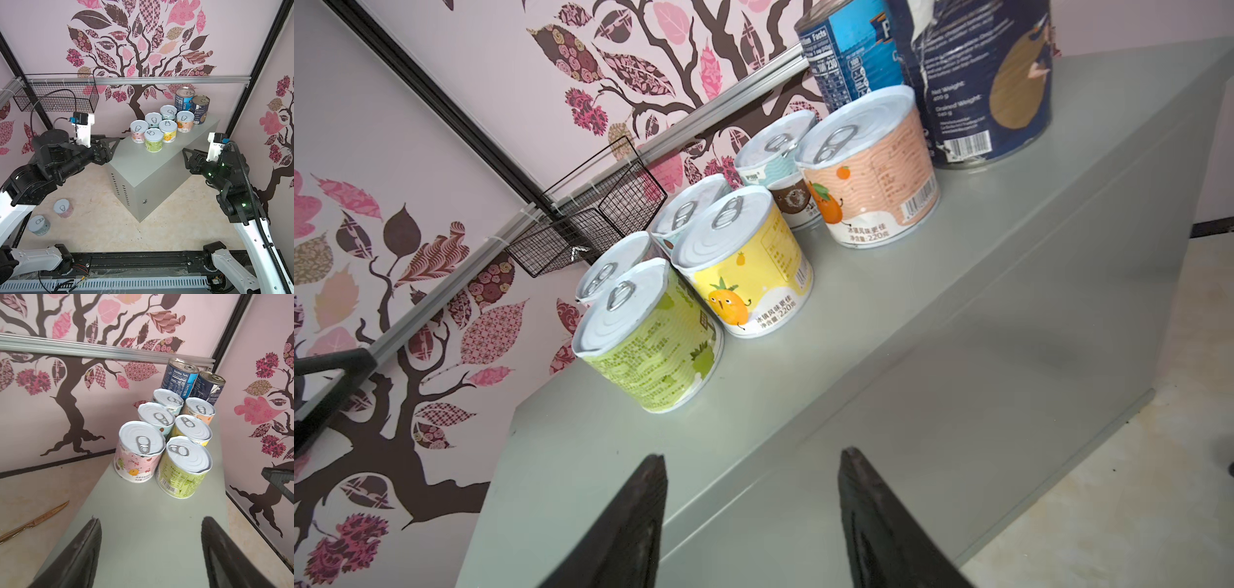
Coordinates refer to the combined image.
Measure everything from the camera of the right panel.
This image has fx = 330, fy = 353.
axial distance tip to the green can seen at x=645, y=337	9 centimeters.
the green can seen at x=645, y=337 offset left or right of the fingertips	6 centimeters to the left.
